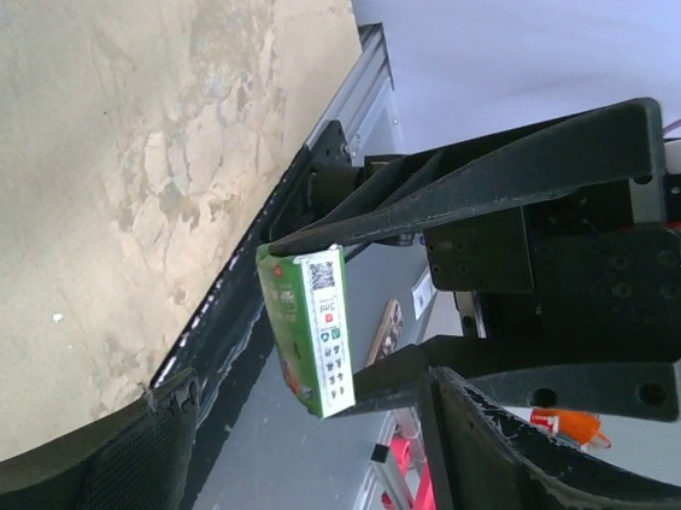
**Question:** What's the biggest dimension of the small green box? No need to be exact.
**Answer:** 5 centimetres.

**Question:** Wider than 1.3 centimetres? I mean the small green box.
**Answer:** Yes.

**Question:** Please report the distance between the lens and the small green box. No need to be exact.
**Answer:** 16 centimetres.

